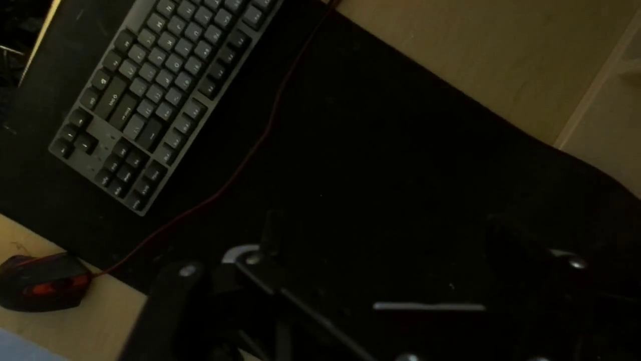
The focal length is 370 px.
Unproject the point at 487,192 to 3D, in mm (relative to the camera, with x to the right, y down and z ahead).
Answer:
(190, 11, 422)

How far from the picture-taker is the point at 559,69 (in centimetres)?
40.4

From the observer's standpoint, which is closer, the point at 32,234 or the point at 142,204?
the point at 142,204

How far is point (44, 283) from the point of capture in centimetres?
41.1

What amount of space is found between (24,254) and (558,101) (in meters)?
0.641

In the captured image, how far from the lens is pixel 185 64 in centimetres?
38.1

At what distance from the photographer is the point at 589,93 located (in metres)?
0.408

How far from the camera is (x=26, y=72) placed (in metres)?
0.408

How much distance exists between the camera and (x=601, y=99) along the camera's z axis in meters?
0.408

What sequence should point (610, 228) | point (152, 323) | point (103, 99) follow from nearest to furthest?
point (152, 323) < point (103, 99) < point (610, 228)

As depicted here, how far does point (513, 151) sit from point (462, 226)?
0.102 meters

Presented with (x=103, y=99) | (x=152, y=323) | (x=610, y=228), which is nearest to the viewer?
(x=152, y=323)

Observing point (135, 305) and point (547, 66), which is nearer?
point (547, 66)

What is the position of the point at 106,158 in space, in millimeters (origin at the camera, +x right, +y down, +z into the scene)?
(-230, -26, 394)

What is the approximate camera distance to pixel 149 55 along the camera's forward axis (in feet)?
1.242

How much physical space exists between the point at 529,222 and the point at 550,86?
0.505 ft

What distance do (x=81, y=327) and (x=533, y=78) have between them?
603 millimetres

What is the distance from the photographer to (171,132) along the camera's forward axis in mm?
383

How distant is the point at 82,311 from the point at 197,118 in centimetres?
28.2

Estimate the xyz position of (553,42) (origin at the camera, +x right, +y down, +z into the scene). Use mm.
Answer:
(252, -152, 400)

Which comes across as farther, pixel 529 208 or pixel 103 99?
pixel 529 208

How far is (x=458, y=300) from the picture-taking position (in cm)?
43.7
